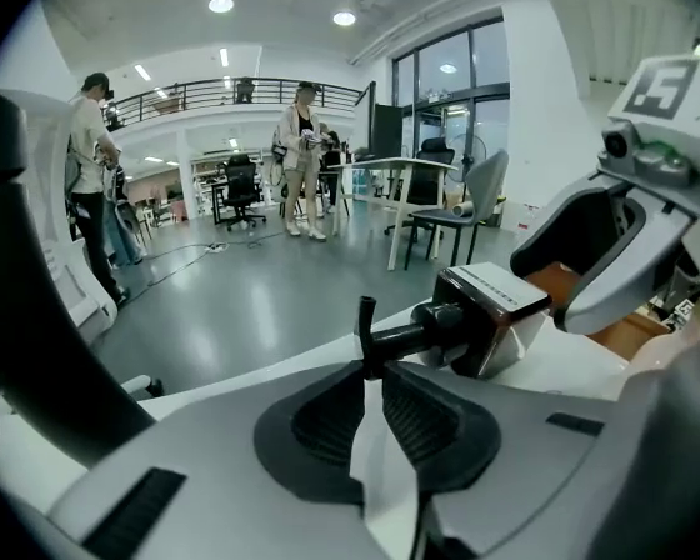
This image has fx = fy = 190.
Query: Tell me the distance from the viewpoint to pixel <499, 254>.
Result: 157 centimetres
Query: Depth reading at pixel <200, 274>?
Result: 135 centimetres
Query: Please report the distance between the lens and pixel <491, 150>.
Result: 253 centimetres
